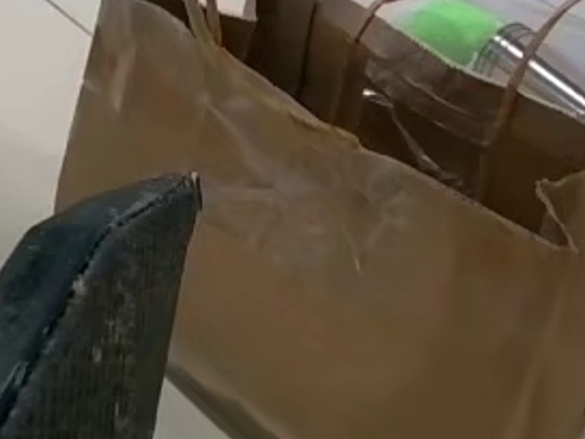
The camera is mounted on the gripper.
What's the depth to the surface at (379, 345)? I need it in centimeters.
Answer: 24.2 centimeters
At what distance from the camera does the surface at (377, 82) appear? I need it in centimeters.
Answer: 29.4 centimeters
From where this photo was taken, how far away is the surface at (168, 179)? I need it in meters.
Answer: 0.098 meters
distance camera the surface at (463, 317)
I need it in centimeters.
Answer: 22.5 centimeters
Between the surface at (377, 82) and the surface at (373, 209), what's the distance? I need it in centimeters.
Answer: 7.7 centimeters
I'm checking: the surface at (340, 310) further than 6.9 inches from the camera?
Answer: yes
